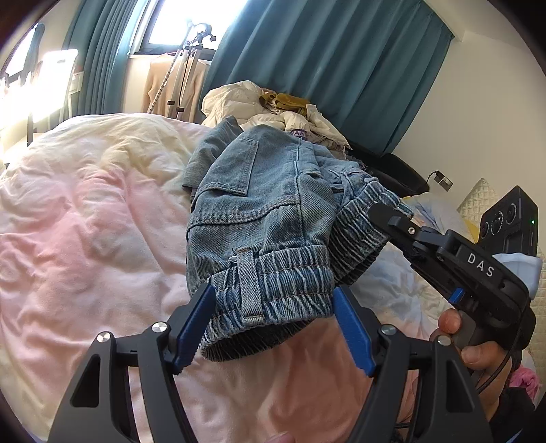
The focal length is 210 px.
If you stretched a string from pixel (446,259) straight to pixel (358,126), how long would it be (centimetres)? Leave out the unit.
180.0
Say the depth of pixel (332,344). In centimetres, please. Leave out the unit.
22.6
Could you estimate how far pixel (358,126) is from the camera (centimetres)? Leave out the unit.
150.8
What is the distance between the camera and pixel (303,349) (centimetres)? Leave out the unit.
21.0
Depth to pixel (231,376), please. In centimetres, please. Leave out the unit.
16.4
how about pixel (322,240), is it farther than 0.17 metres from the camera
no
